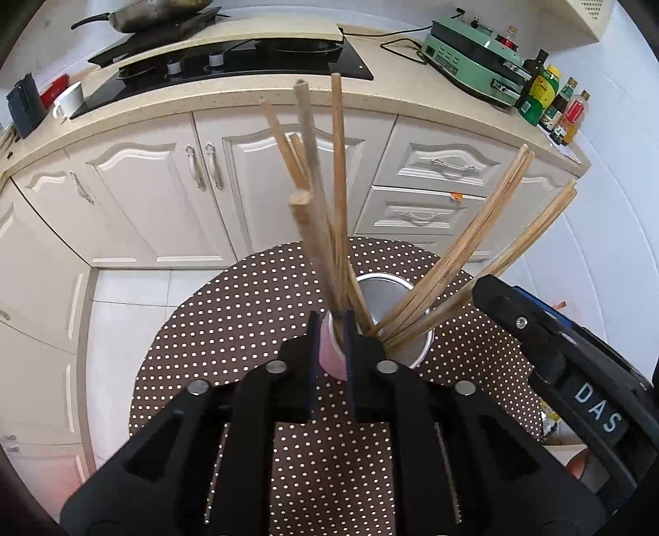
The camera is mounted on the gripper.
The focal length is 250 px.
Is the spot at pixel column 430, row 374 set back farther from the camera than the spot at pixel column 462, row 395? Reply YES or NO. YES
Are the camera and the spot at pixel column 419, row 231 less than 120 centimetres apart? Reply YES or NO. YES
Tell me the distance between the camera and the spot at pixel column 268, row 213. Approx. 68.5 centimetres
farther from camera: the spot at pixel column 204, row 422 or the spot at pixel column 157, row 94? The spot at pixel column 157, row 94
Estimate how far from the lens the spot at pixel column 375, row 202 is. Approx. 68.6 centimetres
